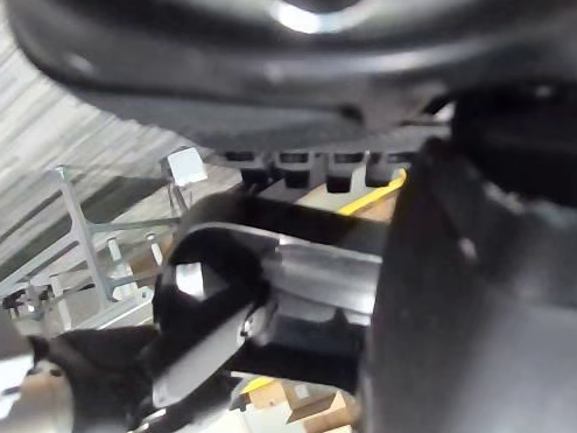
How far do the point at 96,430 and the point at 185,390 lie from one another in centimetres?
3.7

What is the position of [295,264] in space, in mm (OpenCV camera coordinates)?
(4, 25, 179)

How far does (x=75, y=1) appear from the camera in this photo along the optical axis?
0.041 meters

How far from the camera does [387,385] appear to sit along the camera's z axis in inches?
2.83

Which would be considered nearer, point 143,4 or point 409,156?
point 143,4

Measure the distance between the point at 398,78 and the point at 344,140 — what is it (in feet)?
0.071

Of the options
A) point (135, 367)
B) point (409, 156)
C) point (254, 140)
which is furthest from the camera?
point (135, 367)

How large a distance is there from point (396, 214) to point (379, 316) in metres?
0.024

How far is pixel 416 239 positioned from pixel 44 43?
0.061 metres

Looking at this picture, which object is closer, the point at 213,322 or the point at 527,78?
the point at 527,78

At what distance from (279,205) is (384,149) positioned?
3.88 inches

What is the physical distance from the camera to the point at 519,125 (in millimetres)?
49

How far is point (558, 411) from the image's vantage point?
4.4cm

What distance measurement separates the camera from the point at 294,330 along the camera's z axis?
0.205 metres

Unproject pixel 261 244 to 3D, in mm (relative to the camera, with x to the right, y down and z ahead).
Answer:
(-13, 14, 174)

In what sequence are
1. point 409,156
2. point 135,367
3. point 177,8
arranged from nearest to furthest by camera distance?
point 177,8 → point 409,156 → point 135,367

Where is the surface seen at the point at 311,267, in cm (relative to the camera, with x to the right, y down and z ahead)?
(1.2, 2.6, 17.9)

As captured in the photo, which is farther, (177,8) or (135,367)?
(135,367)

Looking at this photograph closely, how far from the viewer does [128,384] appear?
15.2 cm

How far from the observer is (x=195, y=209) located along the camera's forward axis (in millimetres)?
173

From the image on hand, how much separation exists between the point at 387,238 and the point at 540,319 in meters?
0.035

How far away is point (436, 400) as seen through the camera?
5.6 cm

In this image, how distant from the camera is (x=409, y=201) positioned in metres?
0.061
